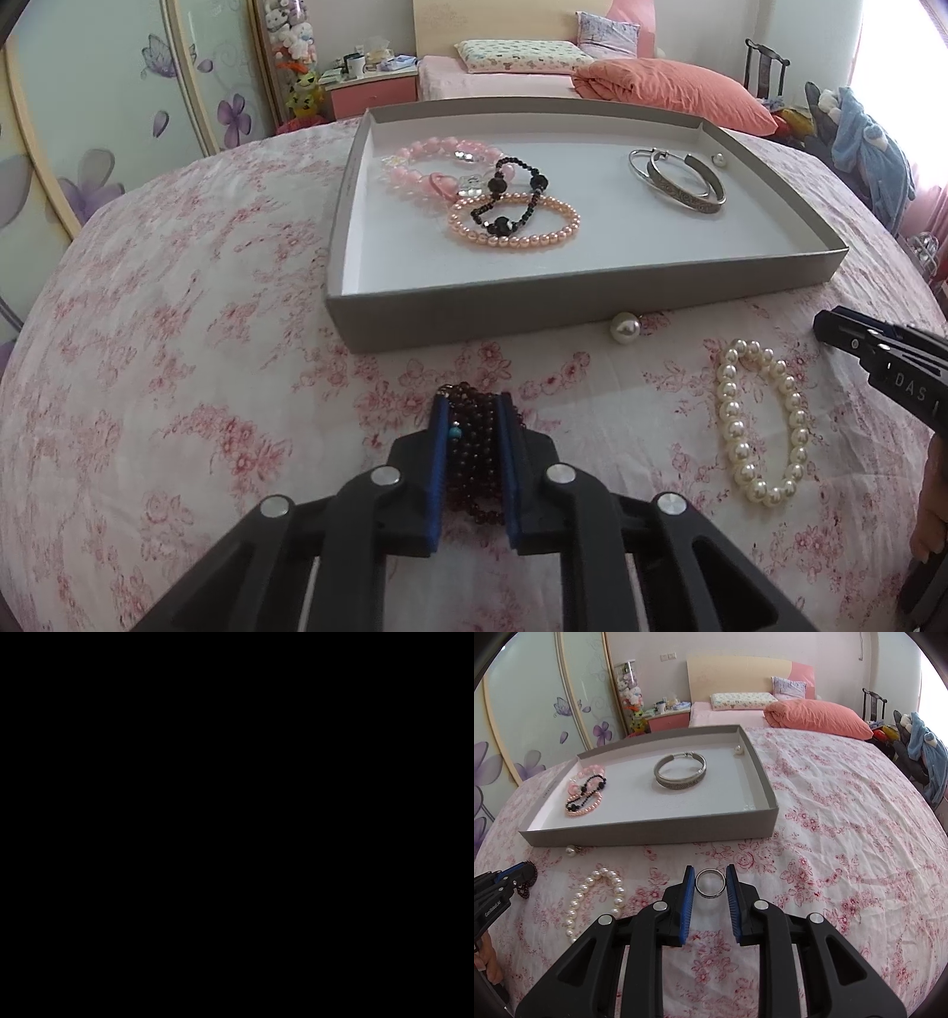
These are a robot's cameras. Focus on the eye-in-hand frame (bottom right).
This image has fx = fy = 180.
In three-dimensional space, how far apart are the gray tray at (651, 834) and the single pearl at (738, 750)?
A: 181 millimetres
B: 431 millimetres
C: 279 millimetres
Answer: A
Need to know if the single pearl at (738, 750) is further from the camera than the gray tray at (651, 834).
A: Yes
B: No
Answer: A
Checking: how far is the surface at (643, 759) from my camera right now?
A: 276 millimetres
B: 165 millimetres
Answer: A
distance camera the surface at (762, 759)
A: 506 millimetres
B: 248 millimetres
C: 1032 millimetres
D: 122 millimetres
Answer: B
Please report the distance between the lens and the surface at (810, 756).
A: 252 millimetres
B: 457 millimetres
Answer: A
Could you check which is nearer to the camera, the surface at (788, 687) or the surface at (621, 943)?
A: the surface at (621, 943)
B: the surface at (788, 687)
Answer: A
